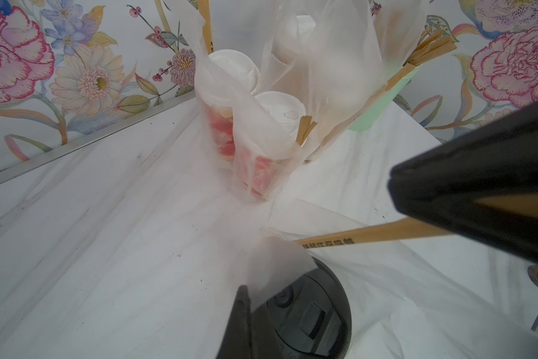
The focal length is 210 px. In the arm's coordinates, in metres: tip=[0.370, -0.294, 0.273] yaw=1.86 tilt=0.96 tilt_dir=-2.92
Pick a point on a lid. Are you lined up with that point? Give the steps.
Lid: at (282, 105)
Spot straight below the gripper: (235, 298)
Error right in the picture ~ 0.045 m
Error up in the picture ~ 0.188 m
Picture right, in the arm's axes = (cos(yaw), sin(yaw)) = (cos(1.86), sin(1.86)) = (-0.285, 0.958)
Picture up, in the arm's axes = (-sin(yaw), cos(yaw)) = (-0.958, -0.285)
Move = error right * picture right + error up * picture up = 0.045 * (-0.285, 0.958) + 0.188 * (-0.958, -0.285) = (-0.193, -0.010) m
New position = tip + move = (0.370, -0.294) + (-0.193, -0.010) = (0.177, -0.304) m
Length of the move = sqrt((-0.193)**2 + (-0.010)**2) = 0.193 m
Lined up (within 0.02 m)? 0.193 >= 0.02, so no
